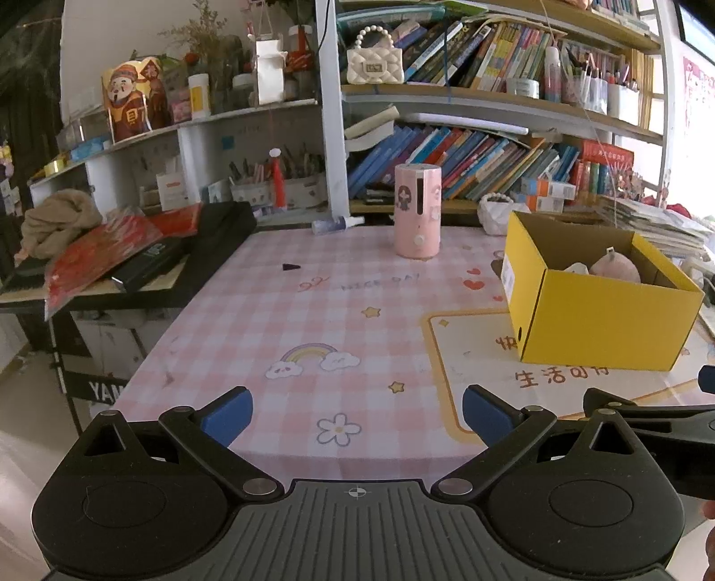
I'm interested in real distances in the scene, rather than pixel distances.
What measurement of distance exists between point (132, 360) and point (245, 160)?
89.2cm

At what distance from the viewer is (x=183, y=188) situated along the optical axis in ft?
2.682

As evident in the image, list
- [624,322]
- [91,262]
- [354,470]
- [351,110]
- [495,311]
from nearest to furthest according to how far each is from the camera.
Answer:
[354,470] → [624,322] → [495,311] → [91,262] → [351,110]

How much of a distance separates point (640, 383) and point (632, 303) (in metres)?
0.109

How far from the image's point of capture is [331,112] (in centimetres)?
63.1

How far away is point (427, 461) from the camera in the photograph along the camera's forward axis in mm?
261

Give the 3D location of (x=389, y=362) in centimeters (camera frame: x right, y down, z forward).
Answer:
(3.3, 6.0, 36.7)

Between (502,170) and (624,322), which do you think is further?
(502,170)

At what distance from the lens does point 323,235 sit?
724 millimetres

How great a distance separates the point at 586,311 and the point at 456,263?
11.84 inches

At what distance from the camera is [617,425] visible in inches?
2.73

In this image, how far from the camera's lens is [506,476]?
0.196 ft

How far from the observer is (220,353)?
0.390m

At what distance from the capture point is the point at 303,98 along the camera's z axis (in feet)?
2.347

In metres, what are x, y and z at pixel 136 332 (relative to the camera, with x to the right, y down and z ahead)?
(-0.833, 0.088, 1.049)

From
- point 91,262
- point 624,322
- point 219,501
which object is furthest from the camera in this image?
point 91,262

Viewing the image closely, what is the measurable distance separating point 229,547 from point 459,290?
49.2 centimetres

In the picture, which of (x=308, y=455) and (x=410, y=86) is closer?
(x=308, y=455)

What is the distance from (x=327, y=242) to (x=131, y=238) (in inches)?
18.86

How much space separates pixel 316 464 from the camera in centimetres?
26.4

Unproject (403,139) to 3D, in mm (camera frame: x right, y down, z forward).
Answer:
(108, -413, 738)

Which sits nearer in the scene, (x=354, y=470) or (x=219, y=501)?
(x=219, y=501)

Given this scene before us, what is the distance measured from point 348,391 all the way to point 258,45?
0.679 metres
